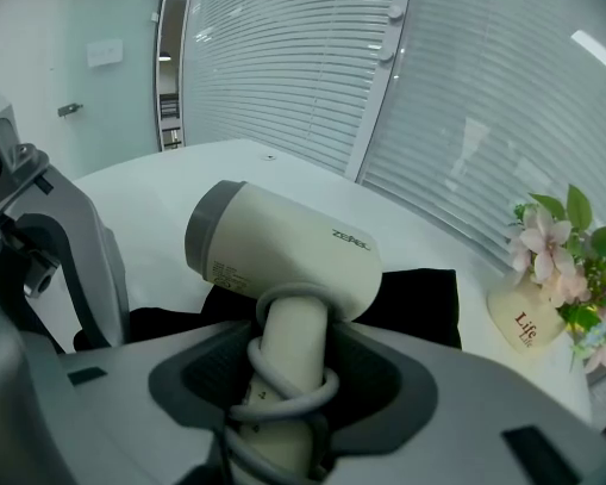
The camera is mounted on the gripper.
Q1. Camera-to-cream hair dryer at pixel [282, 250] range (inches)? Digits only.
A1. 4.0

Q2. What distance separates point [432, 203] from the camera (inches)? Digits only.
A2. 13.2

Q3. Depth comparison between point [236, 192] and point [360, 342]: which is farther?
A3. point [236, 192]

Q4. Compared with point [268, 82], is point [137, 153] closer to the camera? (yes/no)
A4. no

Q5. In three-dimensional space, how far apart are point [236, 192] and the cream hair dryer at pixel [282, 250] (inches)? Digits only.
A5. 1.8

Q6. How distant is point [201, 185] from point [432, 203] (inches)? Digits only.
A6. 18.1

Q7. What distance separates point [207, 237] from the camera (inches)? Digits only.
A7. 3.8

